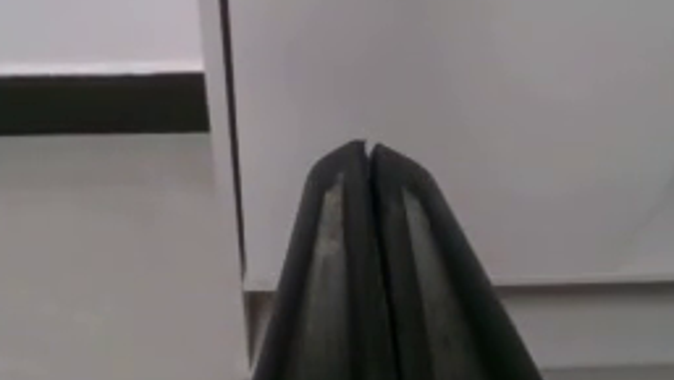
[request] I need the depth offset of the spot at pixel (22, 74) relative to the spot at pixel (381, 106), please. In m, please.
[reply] My estimate is 0.32 meters.
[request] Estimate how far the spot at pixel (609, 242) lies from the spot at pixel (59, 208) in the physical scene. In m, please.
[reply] roughly 0.48 meters
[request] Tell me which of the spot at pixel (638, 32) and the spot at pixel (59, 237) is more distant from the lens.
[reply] The more distant is the spot at pixel (59, 237).
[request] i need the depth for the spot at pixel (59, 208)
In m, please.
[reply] Maybe 0.77 meters.
